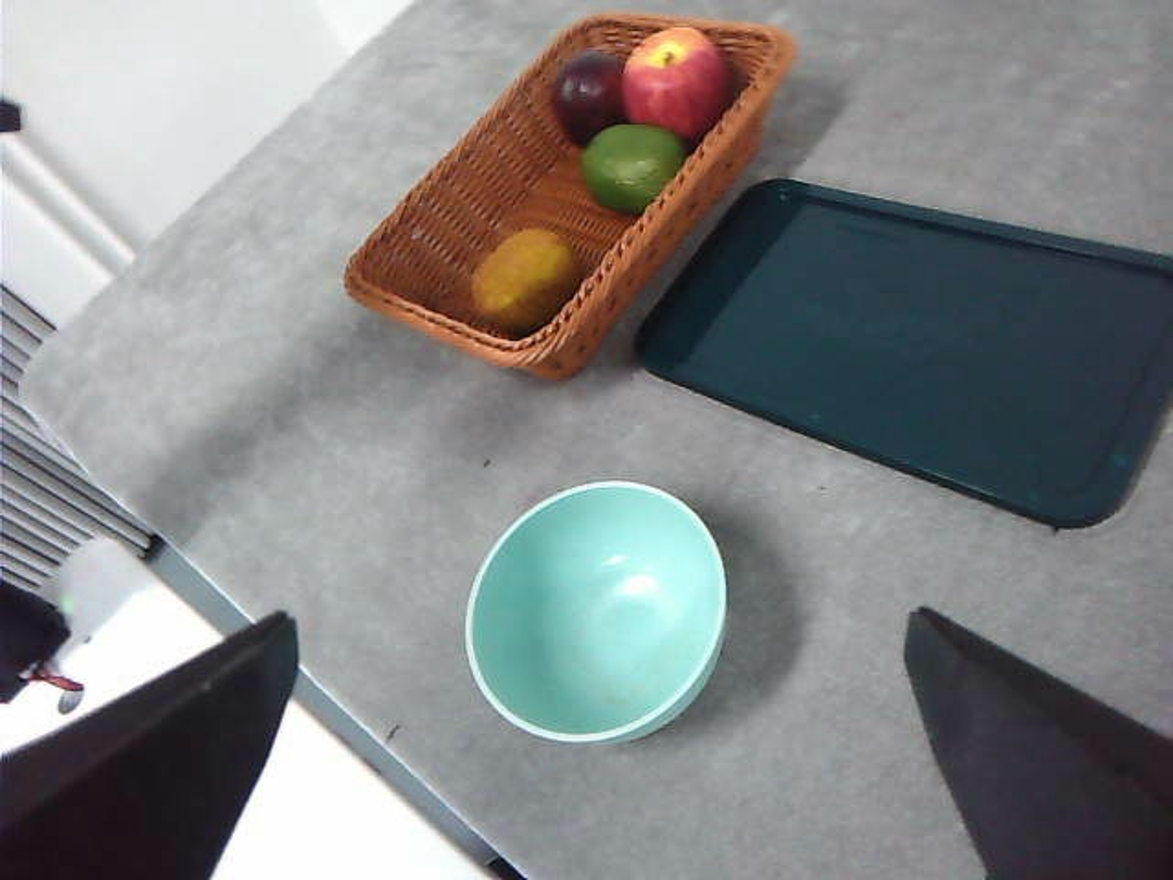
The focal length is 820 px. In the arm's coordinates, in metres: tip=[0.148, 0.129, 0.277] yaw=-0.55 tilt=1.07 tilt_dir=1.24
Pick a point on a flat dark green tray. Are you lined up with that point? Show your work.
Flat dark green tray: at (917, 340)
Spot straight below the gripper: below the picture
Offset right in the picture ≈ 0.084 m
Offset up in the picture ≈ 0.260 m
Picture right, in the arm's axes = (cos(yaw), sin(yaw)) = (cos(-0.55), sin(-0.55)) = (0.853, -0.523)
Picture up, in the arm's axes = (-sin(yaw), cos(yaw)) = (0.523, 0.853)
Move = offset right · picture right + offset up · picture up = 0.084 · (0.853, -0.523) + 0.260 · (0.523, 0.853) = (0.208, 0.178) m
New position = tip + move = (0.148, 0.129) + (0.208, 0.178) = (0.356, 0.307) m
Length of the move = √(0.208² + 0.178²) = 0.274 m
Lined up (within 0.02 m)? 0.274 ≥ 0.02, so no
